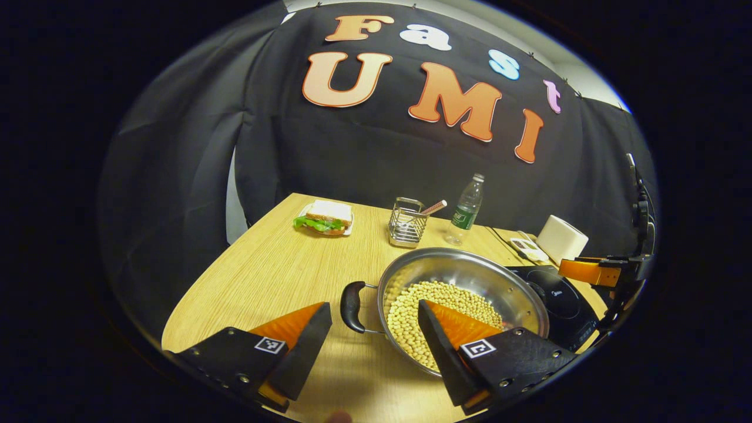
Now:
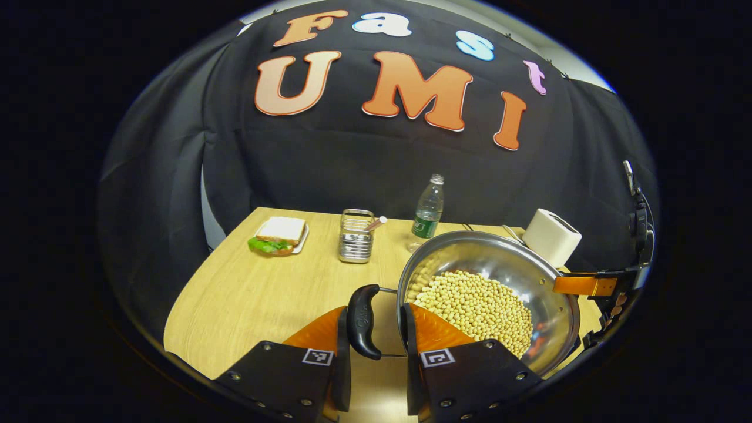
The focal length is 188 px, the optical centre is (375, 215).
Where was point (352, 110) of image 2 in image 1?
[399, 112]
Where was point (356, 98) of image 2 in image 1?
[403, 101]
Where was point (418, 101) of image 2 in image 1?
[456, 111]
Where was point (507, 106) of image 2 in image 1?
[528, 122]
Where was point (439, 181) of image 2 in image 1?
[481, 178]
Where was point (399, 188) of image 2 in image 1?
[431, 188]
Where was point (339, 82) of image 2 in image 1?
[389, 84]
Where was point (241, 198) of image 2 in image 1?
[268, 186]
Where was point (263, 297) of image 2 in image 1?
[318, 276]
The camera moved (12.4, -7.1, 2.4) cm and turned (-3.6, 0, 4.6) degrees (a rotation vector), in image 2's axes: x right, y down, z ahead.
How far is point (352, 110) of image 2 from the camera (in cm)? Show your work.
Match in image 1: (399, 112)
Lens distortion: too large to triangulate
Depth by eye: about 52.8 cm
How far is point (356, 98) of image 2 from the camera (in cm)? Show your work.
Match in image 1: (403, 101)
Lens distortion: too large to triangulate
Depth by eye: about 50.4 cm
